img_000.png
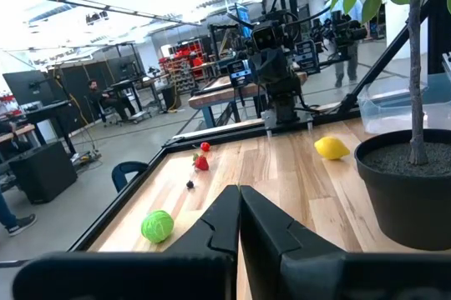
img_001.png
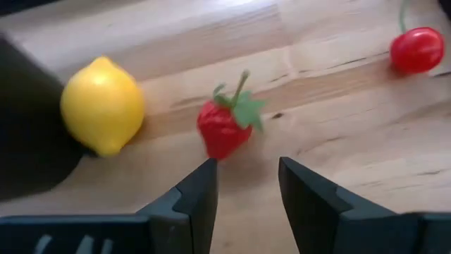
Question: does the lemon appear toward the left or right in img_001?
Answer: left

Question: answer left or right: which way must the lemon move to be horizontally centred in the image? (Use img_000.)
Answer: left

